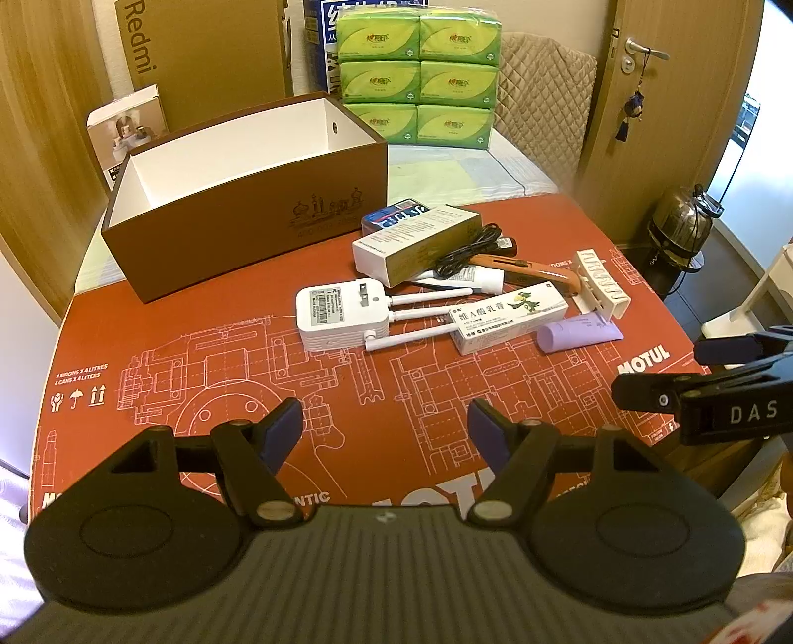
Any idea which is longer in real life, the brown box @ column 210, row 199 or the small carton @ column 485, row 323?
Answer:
The brown box.
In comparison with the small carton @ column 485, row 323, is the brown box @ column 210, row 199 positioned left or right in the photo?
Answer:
Left.
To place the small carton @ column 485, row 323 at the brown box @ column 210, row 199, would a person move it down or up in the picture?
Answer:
Up.
